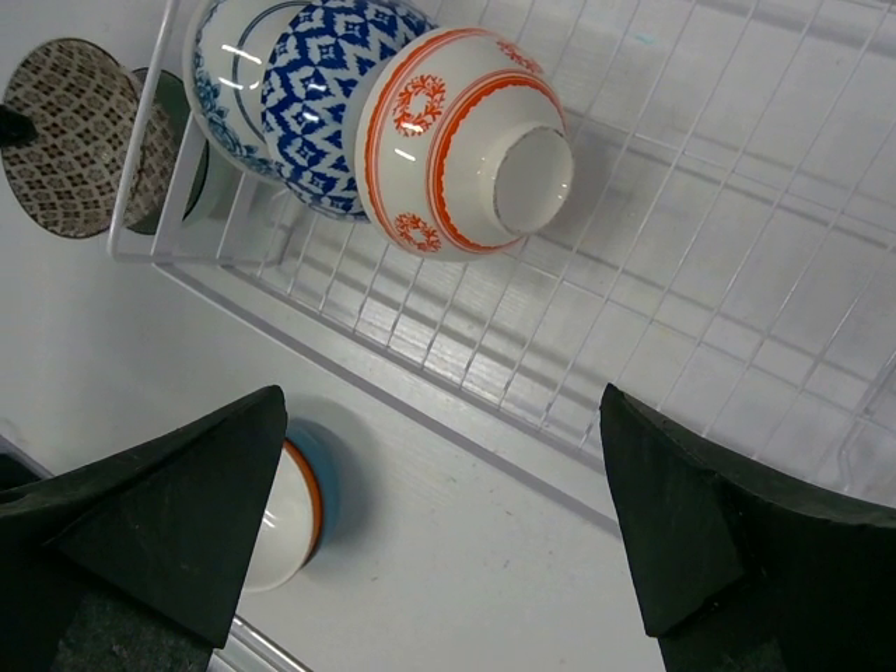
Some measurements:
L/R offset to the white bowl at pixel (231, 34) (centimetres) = 10.6 to the left
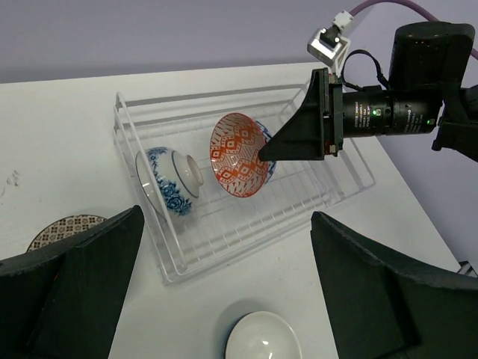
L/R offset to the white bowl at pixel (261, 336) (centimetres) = 4.2 to the right
